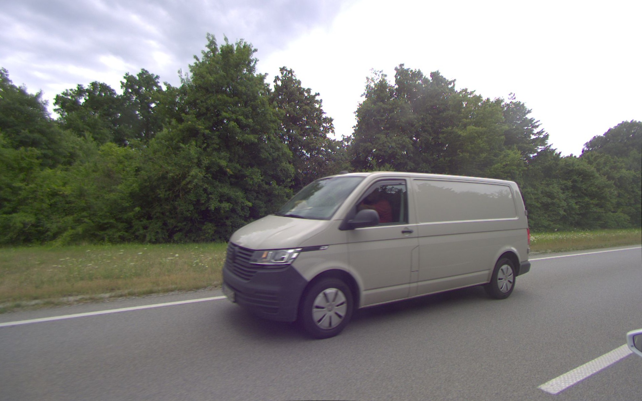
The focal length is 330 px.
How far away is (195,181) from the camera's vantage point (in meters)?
16.5

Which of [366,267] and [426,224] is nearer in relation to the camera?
[366,267]

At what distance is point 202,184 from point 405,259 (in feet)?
46.0

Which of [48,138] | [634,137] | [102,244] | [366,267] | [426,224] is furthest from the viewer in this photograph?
[634,137]

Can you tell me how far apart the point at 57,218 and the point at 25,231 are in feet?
4.05

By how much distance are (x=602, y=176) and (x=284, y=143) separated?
38150mm

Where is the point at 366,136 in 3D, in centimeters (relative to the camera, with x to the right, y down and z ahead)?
(401, -593, 3054)

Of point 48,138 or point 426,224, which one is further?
point 48,138

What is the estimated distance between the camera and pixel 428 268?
175 inches

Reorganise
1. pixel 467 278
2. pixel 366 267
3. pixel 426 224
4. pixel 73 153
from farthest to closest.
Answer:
pixel 73 153, pixel 467 278, pixel 426 224, pixel 366 267

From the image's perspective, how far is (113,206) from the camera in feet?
51.1

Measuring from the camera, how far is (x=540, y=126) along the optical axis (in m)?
30.1

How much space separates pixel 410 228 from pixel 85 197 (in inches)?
621

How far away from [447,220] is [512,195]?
2030mm

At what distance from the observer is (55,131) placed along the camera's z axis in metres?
35.1

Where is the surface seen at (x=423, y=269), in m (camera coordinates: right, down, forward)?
(1.40, 0.89, 4.62)

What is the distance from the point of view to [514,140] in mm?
29818

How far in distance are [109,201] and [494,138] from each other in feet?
87.4

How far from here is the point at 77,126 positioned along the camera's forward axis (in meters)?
49.6

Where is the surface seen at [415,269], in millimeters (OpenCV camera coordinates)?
(1245, 865, 4439)

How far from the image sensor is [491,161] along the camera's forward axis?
2536 centimetres

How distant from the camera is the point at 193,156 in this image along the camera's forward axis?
590 inches

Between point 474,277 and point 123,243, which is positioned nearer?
point 474,277
